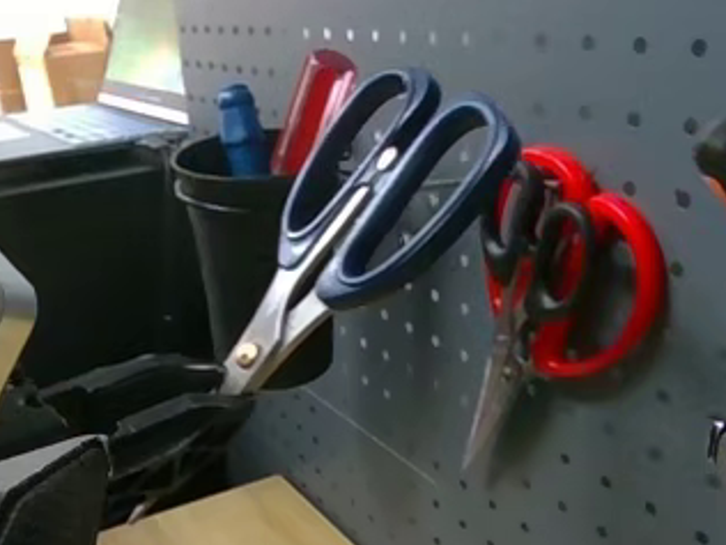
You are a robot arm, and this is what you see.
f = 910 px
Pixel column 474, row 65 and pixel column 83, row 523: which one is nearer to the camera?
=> pixel column 83, row 523
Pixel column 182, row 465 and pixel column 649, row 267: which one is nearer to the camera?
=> pixel column 182, row 465
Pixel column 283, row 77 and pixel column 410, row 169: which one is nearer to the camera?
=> pixel column 410, row 169
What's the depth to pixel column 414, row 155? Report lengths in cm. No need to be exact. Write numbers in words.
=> twenty-eight centimetres
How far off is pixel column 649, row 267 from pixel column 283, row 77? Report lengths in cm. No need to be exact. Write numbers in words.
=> twenty-nine centimetres
